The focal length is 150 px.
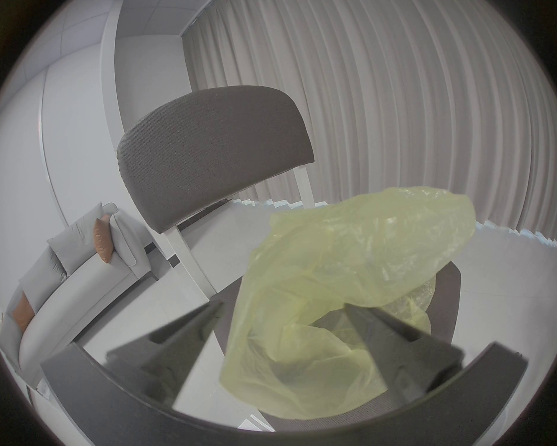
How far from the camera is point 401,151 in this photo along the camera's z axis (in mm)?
836

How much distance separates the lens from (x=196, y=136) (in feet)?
0.671

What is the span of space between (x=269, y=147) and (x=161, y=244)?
129.7 cm

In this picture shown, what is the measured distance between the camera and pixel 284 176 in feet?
5.096

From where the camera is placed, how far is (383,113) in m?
0.799

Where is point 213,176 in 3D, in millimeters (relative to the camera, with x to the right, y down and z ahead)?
(-105, -76, 231)

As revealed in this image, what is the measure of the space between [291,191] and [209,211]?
1326 mm

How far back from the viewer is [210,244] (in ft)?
4.457

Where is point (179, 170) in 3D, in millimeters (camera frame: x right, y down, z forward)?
(-150, -79, 200)

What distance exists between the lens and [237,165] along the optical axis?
250 millimetres

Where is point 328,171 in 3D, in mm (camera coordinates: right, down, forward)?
(434, -448, 1250)

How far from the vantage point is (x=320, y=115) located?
104.3cm

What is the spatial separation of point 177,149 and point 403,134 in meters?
1.278

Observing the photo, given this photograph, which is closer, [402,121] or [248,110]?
[248,110]

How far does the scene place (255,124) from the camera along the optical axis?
0.257 metres

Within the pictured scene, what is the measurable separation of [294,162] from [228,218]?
1.649 meters

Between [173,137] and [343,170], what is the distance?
125.5cm

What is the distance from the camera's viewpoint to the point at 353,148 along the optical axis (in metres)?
1.051

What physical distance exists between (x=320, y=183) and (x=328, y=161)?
246 mm

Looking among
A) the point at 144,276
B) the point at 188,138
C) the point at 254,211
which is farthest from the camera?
the point at 254,211

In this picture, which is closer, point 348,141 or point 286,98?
point 286,98

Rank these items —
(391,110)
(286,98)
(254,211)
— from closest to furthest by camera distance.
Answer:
(286,98), (391,110), (254,211)

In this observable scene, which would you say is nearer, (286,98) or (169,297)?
(286,98)
